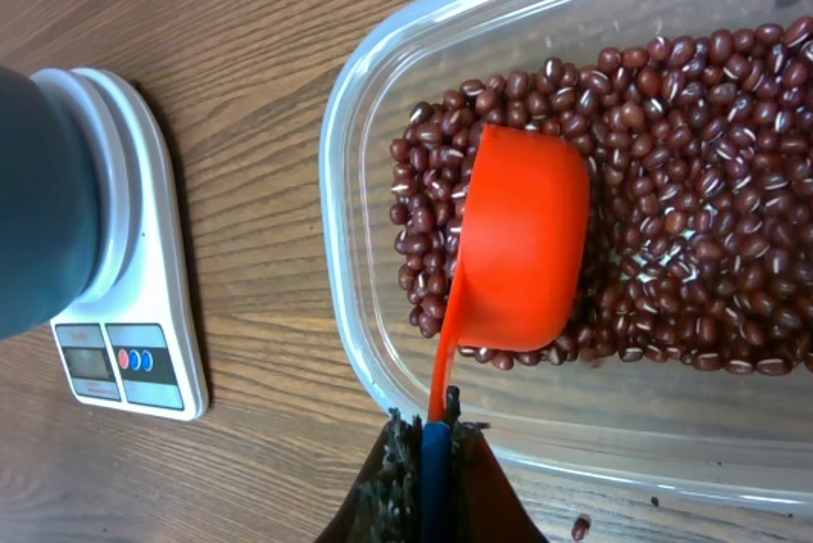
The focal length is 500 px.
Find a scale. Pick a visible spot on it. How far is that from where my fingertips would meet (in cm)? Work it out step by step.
Where the fingertips would meet: at (445, 447), depth: about 9.5 cm
Scale: at (123, 328), depth: about 30.7 cm
Forward = object depth - fingertip depth = 30.7 - 9.5 = 21.2 cm
Right of the fingertips: about -20.2 cm
Down from the fingertips: about 0.4 cm
Total distance = sqrt(forward^2 + right^2 + down^2) = sqrt(21.2^2 + (-20.2)^2 + 0.4^2) = 29.3 cm
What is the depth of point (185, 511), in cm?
33.2
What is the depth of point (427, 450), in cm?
7.8
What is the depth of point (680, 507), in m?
0.171
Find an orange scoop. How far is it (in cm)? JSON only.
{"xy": [523, 230], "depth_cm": 12.1}
